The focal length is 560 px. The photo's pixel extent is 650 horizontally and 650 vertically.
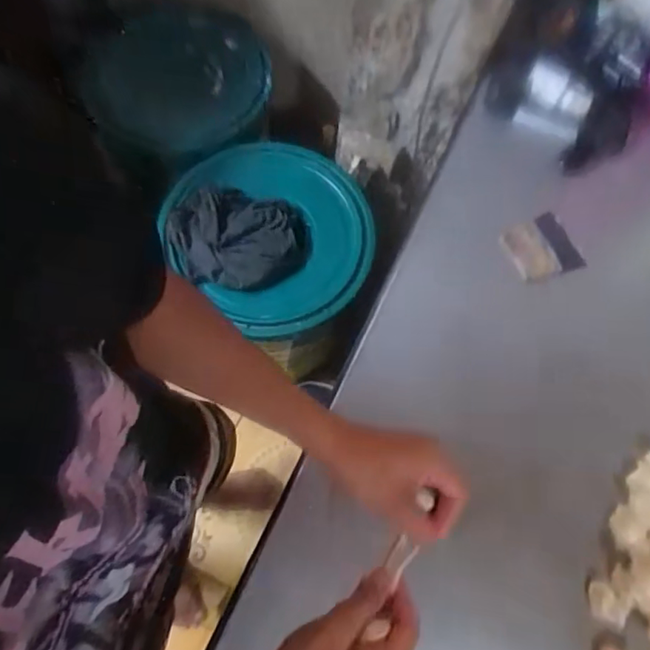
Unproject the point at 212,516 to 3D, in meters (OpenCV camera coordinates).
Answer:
(-0.274, 0.465, 1.354)

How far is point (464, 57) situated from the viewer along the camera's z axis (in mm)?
894

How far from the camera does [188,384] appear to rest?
49.1 centimetres

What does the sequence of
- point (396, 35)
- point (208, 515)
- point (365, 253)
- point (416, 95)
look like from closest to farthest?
1. point (396, 35)
2. point (416, 95)
3. point (365, 253)
4. point (208, 515)

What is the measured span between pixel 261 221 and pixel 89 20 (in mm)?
562

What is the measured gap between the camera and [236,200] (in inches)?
40.84

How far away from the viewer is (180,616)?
1275 millimetres

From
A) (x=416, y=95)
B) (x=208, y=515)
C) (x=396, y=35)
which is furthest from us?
(x=208, y=515)

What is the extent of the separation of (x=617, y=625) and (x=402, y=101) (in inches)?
33.16

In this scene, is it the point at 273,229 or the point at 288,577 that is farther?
the point at 273,229

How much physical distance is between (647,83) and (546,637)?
2.501 feet

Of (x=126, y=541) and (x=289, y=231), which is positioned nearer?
(x=126, y=541)

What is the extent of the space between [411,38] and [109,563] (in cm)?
84.2

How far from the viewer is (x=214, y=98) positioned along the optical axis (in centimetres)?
118.5

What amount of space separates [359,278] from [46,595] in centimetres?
82.2

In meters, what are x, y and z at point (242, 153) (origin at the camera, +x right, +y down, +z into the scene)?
(-0.164, -0.342, 1.098)

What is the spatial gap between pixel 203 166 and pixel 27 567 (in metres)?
0.92

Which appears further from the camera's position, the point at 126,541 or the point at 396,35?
the point at 396,35

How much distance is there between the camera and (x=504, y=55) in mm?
853

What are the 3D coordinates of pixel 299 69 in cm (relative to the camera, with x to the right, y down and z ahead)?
(-6.3, -63.1, 136.4)

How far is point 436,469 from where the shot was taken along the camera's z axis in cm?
45.5

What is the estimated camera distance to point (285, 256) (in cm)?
102.9

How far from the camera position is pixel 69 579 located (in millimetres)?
356
